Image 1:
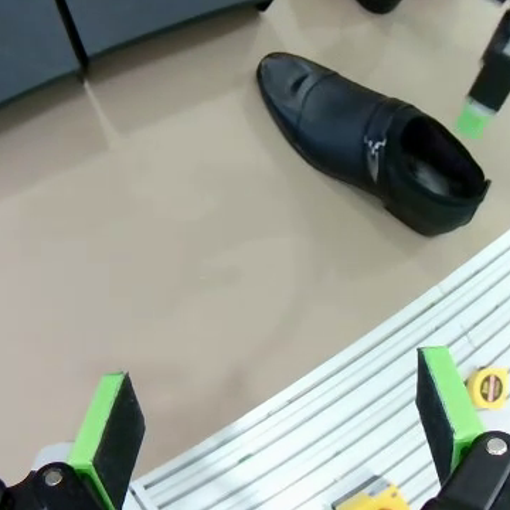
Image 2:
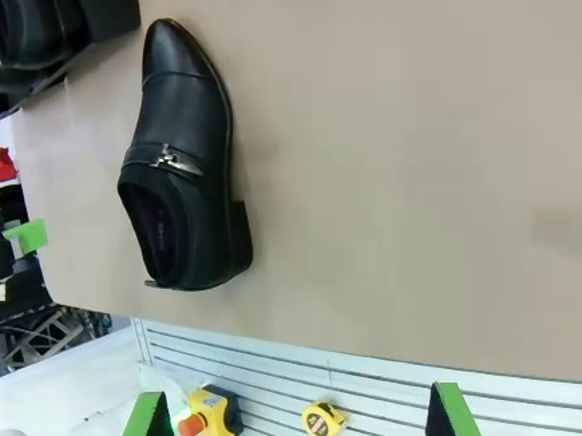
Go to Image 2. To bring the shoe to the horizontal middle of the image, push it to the right.
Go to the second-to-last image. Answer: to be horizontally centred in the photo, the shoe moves left.
